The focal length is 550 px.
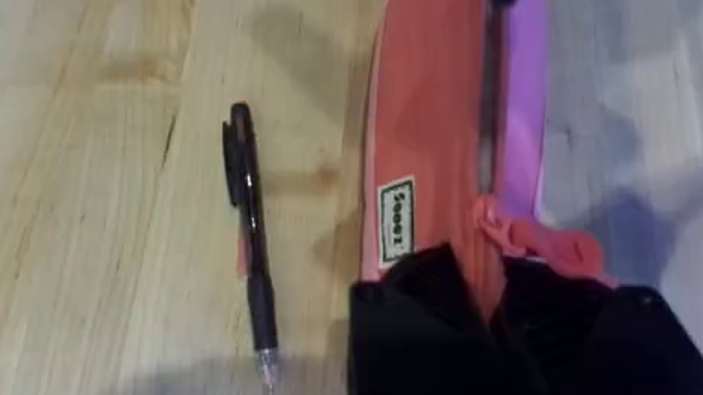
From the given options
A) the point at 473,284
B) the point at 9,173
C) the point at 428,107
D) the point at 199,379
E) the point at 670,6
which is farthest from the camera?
the point at 670,6

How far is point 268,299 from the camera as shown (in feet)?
0.819

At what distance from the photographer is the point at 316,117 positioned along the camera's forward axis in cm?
29.5

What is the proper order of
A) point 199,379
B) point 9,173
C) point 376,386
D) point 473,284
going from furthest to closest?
point 9,173 → point 199,379 → point 473,284 → point 376,386

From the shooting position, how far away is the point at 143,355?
0.243m

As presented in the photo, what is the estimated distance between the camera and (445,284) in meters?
0.173

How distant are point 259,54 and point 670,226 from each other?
0.770 feet

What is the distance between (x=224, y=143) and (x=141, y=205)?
5.1 centimetres

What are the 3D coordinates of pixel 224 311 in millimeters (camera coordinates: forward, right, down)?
(253, -59, 53)

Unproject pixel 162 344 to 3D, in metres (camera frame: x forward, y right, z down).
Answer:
(0.245, -0.086, 0.067)

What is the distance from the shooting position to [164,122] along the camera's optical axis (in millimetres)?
290

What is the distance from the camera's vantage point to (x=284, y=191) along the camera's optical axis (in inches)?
10.93

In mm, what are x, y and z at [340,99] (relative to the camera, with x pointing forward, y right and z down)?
(300, -6, -53)

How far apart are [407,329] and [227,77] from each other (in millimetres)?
204

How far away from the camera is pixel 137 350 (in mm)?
244

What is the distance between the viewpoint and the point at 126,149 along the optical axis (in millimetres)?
283

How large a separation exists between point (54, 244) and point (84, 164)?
44mm

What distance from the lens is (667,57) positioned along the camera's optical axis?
0.321 metres

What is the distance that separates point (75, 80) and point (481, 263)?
242mm

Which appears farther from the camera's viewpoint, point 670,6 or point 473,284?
point 670,6

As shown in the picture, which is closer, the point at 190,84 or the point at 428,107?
the point at 428,107

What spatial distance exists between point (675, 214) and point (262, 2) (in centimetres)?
25.2

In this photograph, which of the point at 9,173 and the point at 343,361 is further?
the point at 9,173
